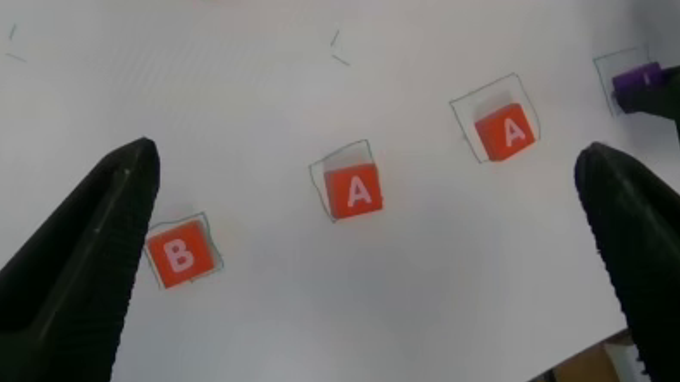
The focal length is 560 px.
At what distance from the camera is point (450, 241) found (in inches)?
14.95

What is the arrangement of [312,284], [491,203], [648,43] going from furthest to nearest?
[648,43] → [491,203] → [312,284]

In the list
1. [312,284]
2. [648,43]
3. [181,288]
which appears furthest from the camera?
[648,43]

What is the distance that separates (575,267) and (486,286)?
0.07 meters

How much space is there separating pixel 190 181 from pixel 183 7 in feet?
0.34

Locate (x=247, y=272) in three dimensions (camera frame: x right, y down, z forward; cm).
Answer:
(-5.7, 5.0, 33.8)

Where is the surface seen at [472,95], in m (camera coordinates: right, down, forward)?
(0.090, -0.065, 0.382)

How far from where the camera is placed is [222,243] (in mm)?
333

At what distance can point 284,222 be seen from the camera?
0.34m

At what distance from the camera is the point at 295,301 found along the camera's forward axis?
0.35 m

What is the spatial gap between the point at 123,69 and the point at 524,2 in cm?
27.3

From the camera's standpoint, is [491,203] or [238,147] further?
[491,203]

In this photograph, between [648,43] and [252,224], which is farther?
[648,43]

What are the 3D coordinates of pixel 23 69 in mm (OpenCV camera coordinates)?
(-174, -67, 297)

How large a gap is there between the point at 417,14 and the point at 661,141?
0.726 ft

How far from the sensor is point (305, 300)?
0.35 m

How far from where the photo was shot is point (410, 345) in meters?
0.37

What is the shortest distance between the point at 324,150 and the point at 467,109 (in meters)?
0.11

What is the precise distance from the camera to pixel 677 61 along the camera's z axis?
1.430ft

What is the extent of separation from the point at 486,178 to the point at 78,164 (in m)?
0.26

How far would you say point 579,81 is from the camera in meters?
0.41

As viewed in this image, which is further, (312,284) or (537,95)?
(537,95)

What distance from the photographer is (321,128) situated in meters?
0.35
